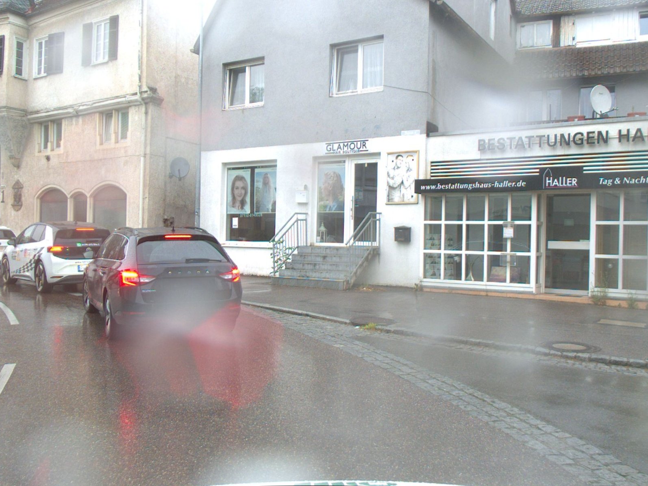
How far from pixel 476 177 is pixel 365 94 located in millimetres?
3770

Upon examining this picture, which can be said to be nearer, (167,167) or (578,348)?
(578,348)

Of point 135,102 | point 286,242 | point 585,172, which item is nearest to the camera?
point 585,172

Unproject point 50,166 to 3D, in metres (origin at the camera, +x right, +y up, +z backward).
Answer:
(-10.73, 2.86, -25.41)

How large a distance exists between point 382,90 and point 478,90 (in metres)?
4.30

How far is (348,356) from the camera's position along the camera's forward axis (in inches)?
316

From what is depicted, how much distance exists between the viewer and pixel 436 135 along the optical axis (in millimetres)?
16180

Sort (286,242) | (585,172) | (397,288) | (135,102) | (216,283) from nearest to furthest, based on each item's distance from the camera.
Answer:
(216,283) → (585,172) → (397,288) → (286,242) → (135,102)

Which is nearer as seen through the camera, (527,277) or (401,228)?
(527,277)

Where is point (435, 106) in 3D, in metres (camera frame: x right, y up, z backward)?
(2.83, 3.28, -16.58)

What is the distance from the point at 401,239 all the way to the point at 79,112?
14.1 m

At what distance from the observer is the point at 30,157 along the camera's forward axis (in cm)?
2632

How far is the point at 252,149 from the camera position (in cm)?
1927

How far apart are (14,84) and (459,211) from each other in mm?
18015

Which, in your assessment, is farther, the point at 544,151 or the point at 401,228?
the point at 401,228

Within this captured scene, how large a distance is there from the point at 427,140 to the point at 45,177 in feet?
54.3

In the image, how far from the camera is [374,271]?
17.0m

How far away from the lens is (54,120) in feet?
83.0

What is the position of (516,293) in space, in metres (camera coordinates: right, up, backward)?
(4.27, -1.06, -14.61)

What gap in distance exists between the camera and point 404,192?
16.5 m

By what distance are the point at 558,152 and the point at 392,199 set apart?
4.13 meters

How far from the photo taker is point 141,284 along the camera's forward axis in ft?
26.8

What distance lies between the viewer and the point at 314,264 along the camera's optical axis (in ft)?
54.5
